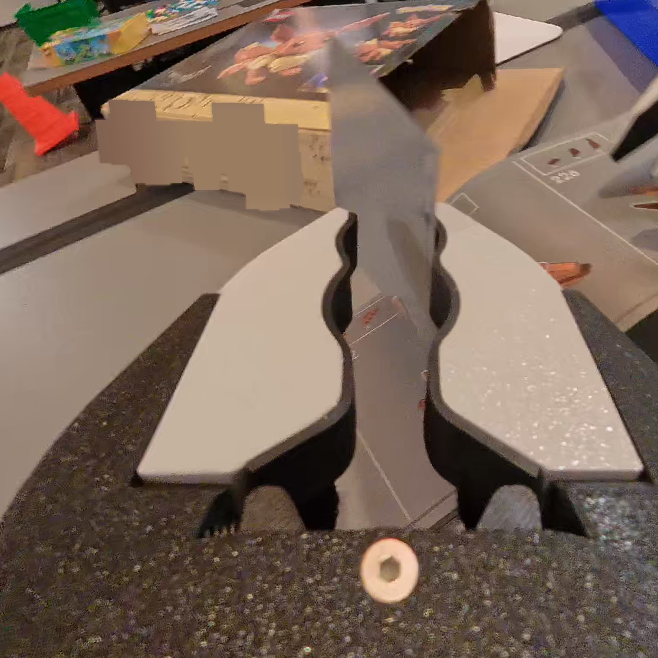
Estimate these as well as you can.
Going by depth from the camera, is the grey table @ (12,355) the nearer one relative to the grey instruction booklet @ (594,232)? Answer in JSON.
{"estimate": false}
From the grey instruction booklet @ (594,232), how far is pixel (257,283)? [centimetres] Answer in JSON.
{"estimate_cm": 18.5}
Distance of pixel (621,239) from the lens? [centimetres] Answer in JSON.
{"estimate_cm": 20.2}
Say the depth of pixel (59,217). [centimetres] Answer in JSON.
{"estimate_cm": 49.0}
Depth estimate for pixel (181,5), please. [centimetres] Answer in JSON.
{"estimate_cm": 170.4}
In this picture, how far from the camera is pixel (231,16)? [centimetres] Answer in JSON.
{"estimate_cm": 141.9}
